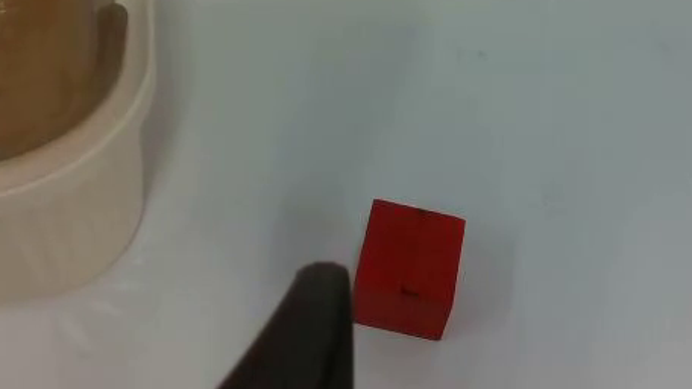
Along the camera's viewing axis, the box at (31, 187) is 37 cm out.
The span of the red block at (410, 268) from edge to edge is 5 cm.
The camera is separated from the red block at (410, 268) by 46 cm.
